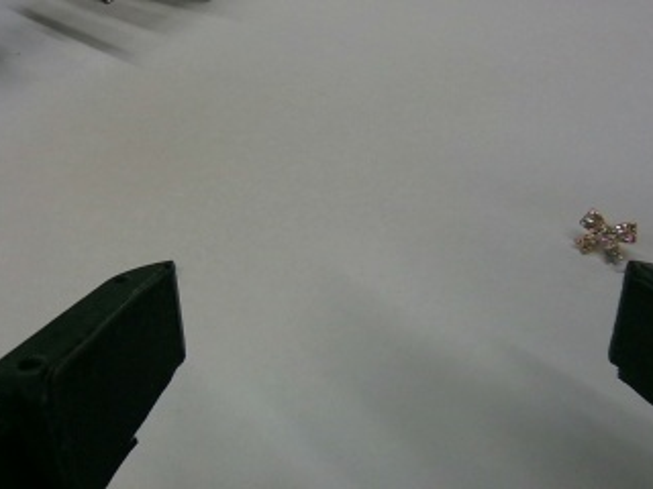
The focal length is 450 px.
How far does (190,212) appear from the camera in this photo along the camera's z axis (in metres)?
0.200

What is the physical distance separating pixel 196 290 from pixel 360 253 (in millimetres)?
63

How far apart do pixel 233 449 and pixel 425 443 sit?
0.180 feet

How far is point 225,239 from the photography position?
0.183 metres

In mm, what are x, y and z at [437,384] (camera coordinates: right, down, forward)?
(32, 40, 125)

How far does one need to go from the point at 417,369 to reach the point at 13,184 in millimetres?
243

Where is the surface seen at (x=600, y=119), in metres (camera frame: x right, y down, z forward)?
(0.111, -0.051, 0.171)

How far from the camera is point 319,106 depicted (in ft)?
0.738

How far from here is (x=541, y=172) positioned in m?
0.162

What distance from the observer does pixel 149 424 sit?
14.1 centimetres

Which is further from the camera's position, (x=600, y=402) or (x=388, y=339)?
(x=388, y=339)

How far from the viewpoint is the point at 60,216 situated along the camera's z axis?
22.2 centimetres

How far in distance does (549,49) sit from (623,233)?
0.117 m

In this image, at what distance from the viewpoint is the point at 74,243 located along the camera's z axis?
0.207m

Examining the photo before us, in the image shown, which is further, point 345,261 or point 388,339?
point 345,261

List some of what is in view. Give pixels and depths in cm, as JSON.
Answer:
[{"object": "tiny sparkling bow-shaped jewel", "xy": [607, 235], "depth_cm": 13.8}]

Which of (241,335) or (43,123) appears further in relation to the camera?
(43,123)

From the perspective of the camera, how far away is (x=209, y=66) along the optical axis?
0.283 m
